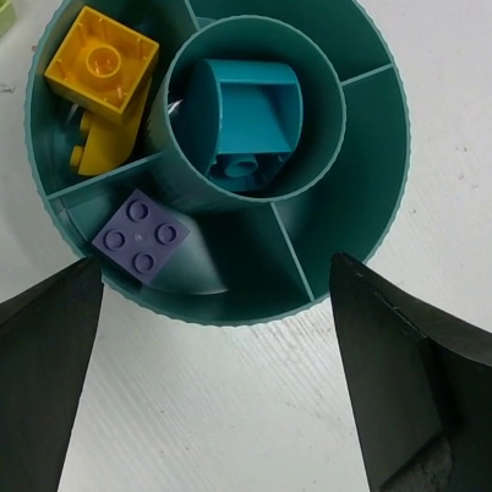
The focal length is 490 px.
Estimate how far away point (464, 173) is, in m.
0.321
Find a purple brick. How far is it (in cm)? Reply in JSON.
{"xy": [141, 236], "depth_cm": 21.3}
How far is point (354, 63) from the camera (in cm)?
21.4
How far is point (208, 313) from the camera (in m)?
0.185
